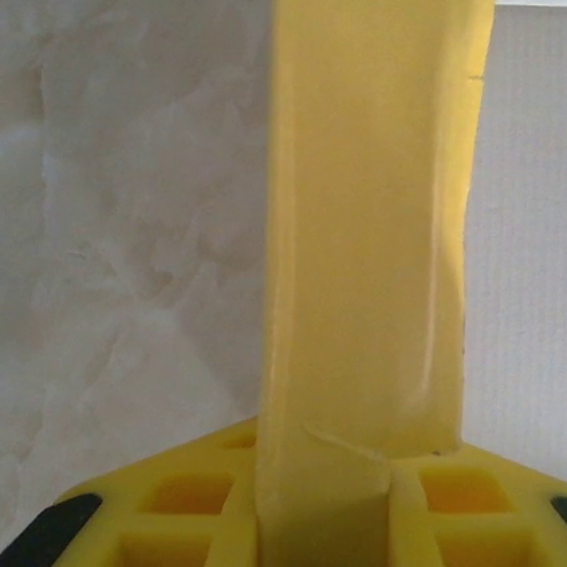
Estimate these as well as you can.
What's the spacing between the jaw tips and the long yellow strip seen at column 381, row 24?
About 0.069 m straight-line.
